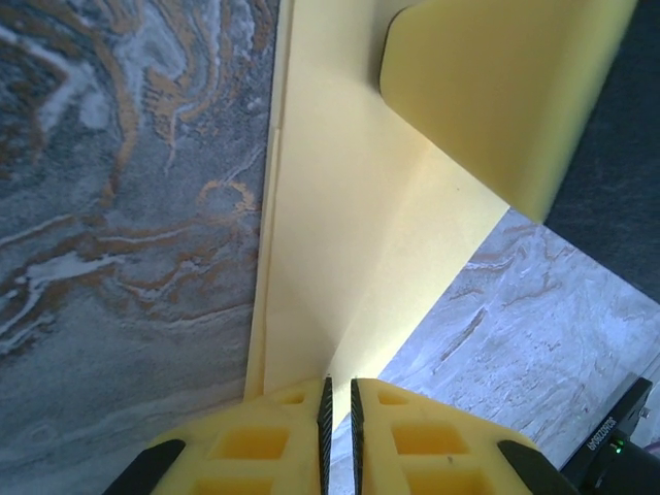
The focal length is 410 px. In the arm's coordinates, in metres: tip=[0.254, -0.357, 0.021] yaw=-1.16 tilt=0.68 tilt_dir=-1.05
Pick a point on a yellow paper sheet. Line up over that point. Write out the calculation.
Yellow paper sheet: at (374, 221)
Spot straight below the gripper: (323, 384)
Gap right in the image ≈ 0.014 m
Gap up in the image ≈ 0.039 m
Image right, in the arm's axes = (cos(yaw), sin(yaw)) = (cos(-1.16), sin(-1.16)) = (0.399, -0.917)
Image up, in the arm's axes = (-sin(yaw), cos(yaw)) = (0.917, 0.399)
Move = gap right × image right + gap up × image up = 0.014 × (0.399, -0.917) + 0.039 × (0.917, 0.399) = (0.041, 0.003) m
Target = tip + move = (0.254, -0.357) + (0.041, 0.003) = (0.295, -0.354) m
Length of the move = √(0.041² + 0.003²) = 0.041 m
Lined up before moving (within 0.02 m)? 0.041 ≥ 0.02, so no
